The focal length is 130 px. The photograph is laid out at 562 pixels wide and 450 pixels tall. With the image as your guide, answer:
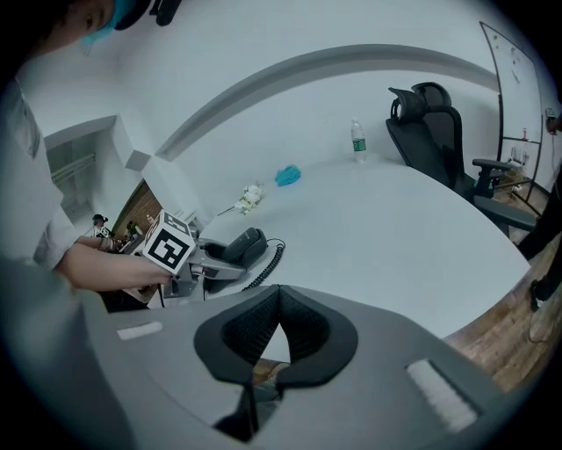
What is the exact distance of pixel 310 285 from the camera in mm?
222

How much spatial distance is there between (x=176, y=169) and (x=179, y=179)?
0.121 meters

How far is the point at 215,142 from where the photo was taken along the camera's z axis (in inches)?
38.61

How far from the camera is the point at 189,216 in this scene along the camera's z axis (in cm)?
114.0

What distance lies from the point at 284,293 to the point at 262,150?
3.588 ft

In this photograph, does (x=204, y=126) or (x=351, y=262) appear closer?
(x=351, y=262)

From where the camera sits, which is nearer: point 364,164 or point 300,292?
point 300,292

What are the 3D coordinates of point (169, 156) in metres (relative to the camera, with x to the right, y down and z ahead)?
(-1.213, -0.730, 1.100)

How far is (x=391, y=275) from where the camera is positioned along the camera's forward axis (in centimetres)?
17.1

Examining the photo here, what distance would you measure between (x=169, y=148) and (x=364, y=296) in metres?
1.817

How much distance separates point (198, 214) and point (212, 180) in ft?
1.309

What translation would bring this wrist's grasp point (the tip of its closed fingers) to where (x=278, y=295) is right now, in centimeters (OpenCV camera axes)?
(0.5, 0.4, -0.9)

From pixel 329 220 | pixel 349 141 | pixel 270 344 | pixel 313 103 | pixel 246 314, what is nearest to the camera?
pixel 246 314

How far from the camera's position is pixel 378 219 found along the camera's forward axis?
0.903ft

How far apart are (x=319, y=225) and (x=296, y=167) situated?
0.557 metres

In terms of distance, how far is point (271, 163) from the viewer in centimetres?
102.3

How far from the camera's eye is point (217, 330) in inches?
1.91

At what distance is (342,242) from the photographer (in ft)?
0.881

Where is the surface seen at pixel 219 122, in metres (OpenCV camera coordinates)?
(-0.507, -0.826, 0.881)

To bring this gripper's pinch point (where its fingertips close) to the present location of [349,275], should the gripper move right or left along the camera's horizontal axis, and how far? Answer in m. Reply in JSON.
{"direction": "right", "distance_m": 0.124}

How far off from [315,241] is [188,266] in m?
0.264

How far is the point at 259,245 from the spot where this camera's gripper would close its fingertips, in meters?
0.172

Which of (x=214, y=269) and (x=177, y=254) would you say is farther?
(x=214, y=269)

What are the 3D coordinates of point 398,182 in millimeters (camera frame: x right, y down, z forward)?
(388, -137, 351)

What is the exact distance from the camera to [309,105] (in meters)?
0.752

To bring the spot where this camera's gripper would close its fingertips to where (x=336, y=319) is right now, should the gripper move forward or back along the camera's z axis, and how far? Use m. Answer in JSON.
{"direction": "back", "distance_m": 0.047}

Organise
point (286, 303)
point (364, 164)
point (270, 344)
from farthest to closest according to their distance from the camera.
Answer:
point (364, 164) > point (270, 344) > point (286, 303)
